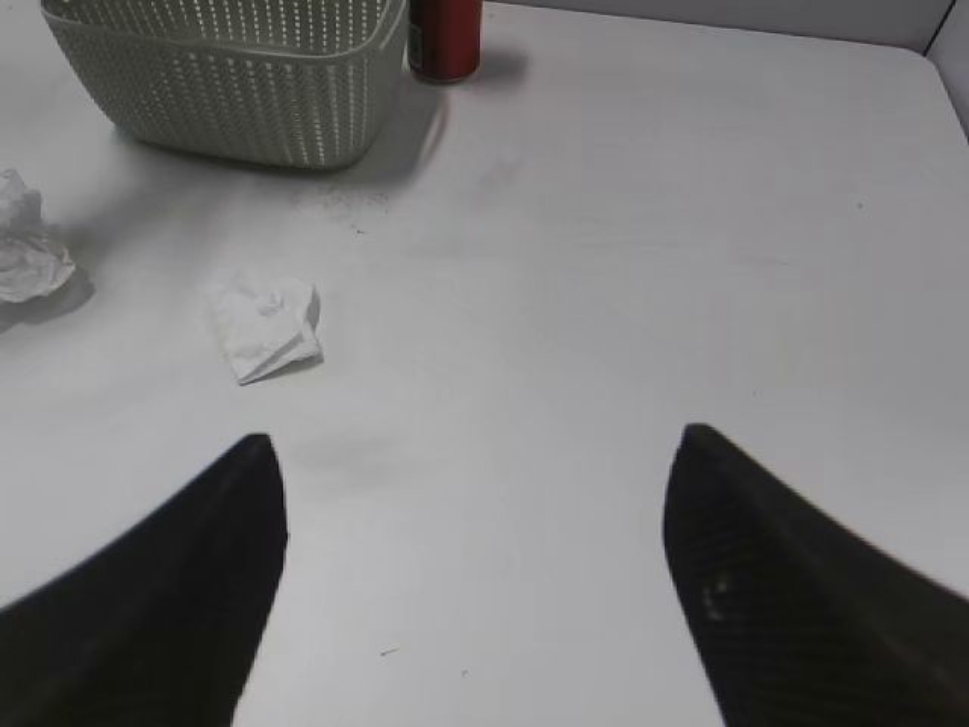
Suppose the paper at pixel <35, 261> gets nudged to the right in the picture; would it end up more centred?
Answer:
Yes.
Which image half, left or right, should the arm drop a lid in so it is on the other side from the paper at pixel <35, 261>?
Answer:
Right.
